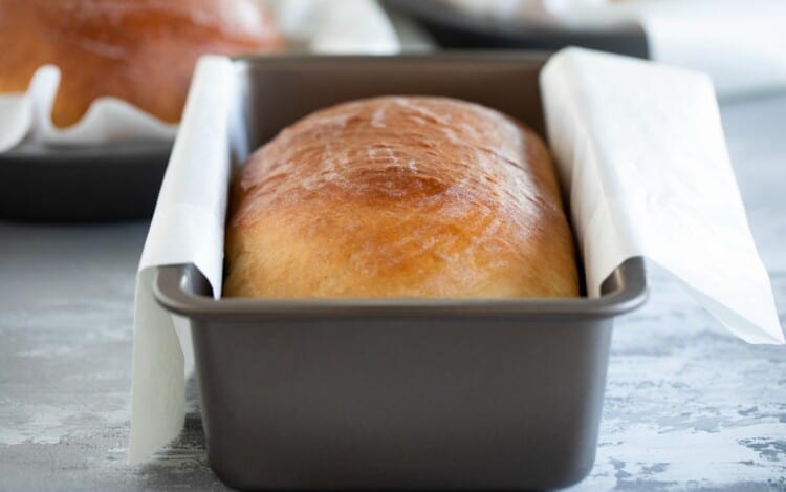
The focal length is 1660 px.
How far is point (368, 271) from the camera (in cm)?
50.6
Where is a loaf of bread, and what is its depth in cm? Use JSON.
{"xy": [400, 207], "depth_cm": 52.9}
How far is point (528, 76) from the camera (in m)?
0.70
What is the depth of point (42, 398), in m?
0.58
